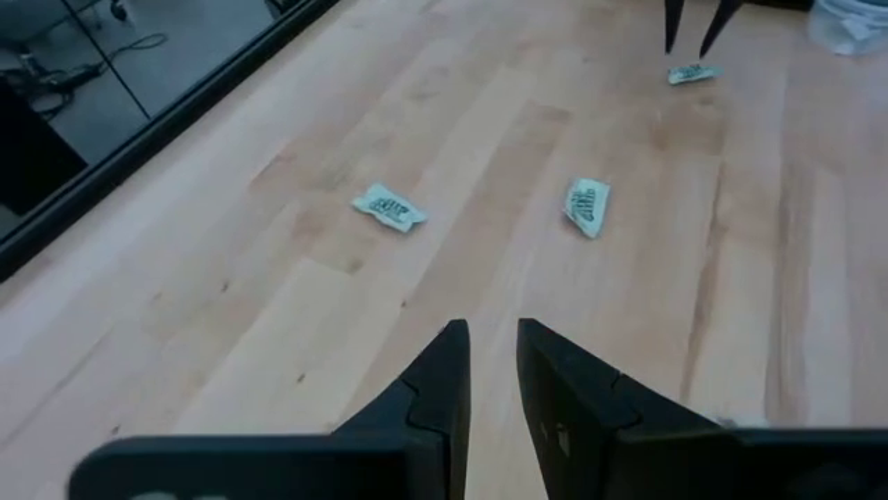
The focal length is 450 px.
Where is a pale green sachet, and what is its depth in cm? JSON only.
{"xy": [587, 193], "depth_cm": 36.8}
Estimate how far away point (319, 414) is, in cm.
27.9
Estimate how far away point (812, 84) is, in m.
0.44
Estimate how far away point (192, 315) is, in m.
0.32
